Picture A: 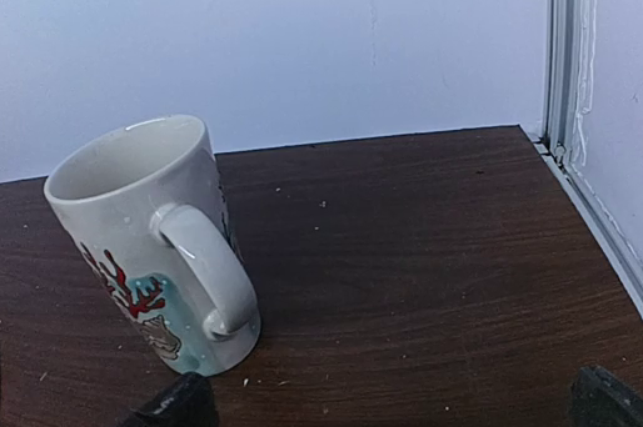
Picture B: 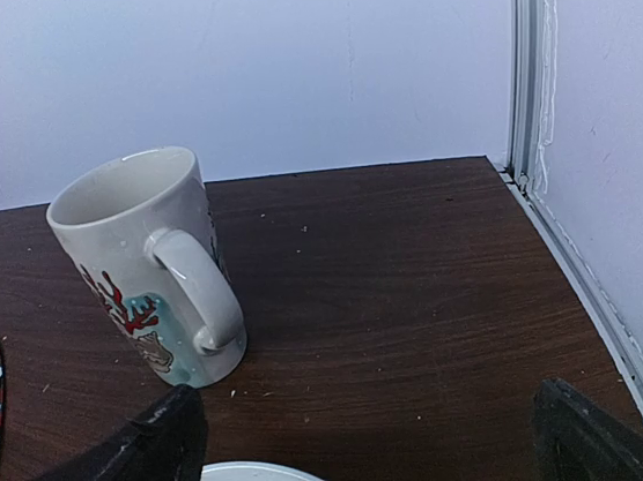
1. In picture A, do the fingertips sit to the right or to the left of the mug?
Right
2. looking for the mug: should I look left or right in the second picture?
Left
